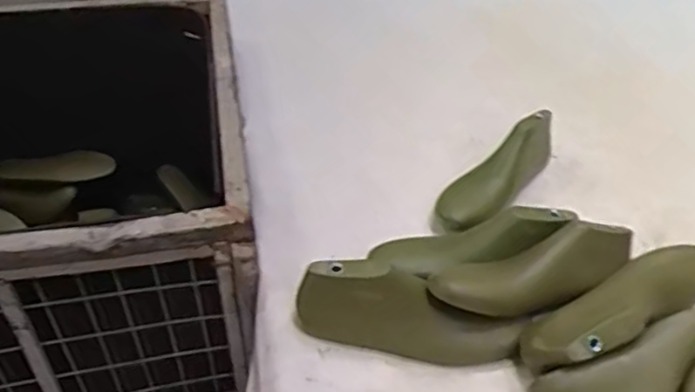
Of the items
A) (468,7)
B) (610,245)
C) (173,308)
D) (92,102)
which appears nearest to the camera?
(610,245)

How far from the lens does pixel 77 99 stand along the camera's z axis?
1319 mm

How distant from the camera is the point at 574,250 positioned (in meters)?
0.776

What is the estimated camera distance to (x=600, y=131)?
3.668 ft

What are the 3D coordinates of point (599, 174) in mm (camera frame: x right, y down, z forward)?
(400, -35, 1036)

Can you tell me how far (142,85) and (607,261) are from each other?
3.006 ft

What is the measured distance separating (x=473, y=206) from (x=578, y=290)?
20.8 centimetres

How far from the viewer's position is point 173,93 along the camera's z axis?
131.7cm

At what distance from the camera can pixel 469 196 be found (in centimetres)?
93.9

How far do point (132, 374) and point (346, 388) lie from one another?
369 mm

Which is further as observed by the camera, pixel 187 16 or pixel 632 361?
pixel 187 16

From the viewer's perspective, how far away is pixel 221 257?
81.3 centimetres

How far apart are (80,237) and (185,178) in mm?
663

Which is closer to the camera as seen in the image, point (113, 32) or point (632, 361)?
point (632, 361)

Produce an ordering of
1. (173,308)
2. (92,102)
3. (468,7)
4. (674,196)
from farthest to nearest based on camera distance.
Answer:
(468,7) → (92,102) → (674,196) → (173,308)

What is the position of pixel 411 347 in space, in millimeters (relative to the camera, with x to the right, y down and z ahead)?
(74, 177, 765)

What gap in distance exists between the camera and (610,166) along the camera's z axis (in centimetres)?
104.8

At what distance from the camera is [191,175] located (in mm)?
1413

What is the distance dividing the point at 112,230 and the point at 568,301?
538mm

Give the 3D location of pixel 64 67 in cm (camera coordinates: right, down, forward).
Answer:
(-52.9, -24.0, 124.8)

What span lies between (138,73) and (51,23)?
6.70 inches

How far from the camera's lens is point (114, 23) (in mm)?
1171
